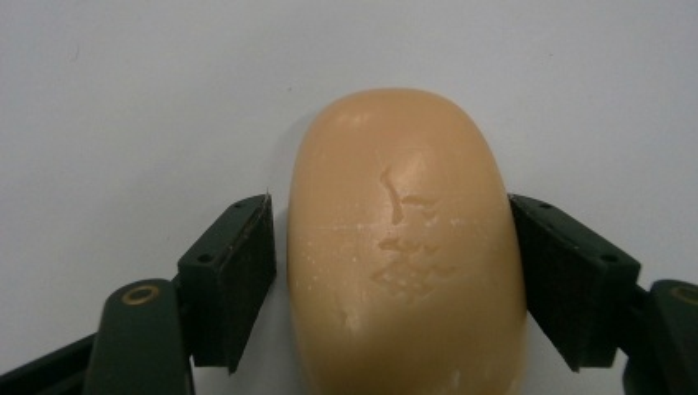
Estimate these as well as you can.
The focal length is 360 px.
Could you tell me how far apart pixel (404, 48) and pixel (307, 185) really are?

2.9 in

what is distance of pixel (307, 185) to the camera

3.3 in

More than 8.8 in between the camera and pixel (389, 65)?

no

